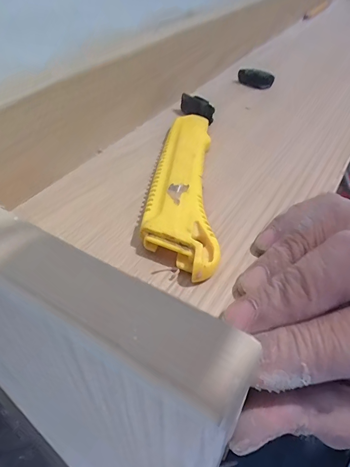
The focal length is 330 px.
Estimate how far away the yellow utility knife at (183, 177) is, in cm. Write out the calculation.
Opposite edges: (185, 93), (193, 283)
Physical span across the line of sight ≈ 11.1 cm
Apparent span = √((193 - 185)² + (283 - 93)²) = 190 px
Depth = focal length · physical span / apparent span = 330 · 11.1 / 190 = 19.3 cm
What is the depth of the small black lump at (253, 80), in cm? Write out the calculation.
Opposite edges: (237, 75), (273, 81)
Physical span across the line of sight ≈ 3.3 cm
Apparent span = √((273 - 237)² + (81 - 75)²) = 36 px
Depth = focal length · physical span / apparent span = 330 · 3.3 / 36 = 30.2 cm
